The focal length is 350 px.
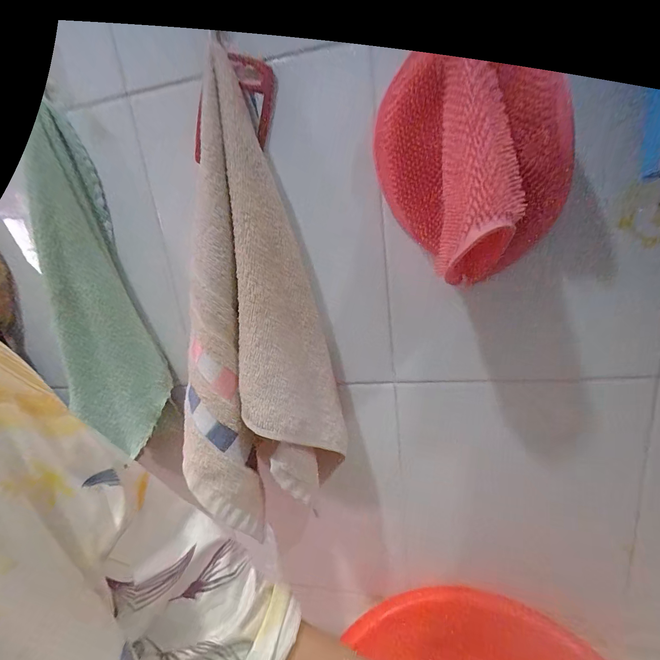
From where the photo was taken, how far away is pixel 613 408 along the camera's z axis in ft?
1.185

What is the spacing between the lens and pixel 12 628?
17.1cm

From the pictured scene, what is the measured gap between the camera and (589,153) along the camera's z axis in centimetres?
23.8

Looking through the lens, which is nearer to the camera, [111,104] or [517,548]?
[111,104]

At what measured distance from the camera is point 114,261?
407 millimetres

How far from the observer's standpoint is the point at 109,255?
15.81 inches

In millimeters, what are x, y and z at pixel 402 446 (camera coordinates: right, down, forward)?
(90, 145, 437)

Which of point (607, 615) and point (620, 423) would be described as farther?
point (607, 615)

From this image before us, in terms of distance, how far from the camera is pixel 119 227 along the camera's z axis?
409mm

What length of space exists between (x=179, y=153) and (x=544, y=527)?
58.6 cm

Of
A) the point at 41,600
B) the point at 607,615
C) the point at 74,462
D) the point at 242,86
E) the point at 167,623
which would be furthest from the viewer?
the point at 607,615

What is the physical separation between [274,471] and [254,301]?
169mm

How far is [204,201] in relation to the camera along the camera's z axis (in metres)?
0.319

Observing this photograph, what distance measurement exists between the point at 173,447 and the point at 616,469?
20.30 inches

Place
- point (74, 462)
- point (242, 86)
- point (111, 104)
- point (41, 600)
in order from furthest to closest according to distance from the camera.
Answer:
point (111, 104) > point (242, 86) > point (74, 462) > point (41, 600)

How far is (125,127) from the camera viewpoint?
367 mm

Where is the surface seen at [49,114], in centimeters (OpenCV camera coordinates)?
(-28.9, -22.2, 36.3)

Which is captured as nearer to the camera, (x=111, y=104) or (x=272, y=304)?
(x=272, y=304)

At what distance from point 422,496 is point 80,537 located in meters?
0.369

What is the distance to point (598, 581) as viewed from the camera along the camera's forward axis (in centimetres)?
40.8

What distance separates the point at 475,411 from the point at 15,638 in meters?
0.395

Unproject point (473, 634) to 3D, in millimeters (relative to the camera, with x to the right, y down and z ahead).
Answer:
(171, 363, 419)

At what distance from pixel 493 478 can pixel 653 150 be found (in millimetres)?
355
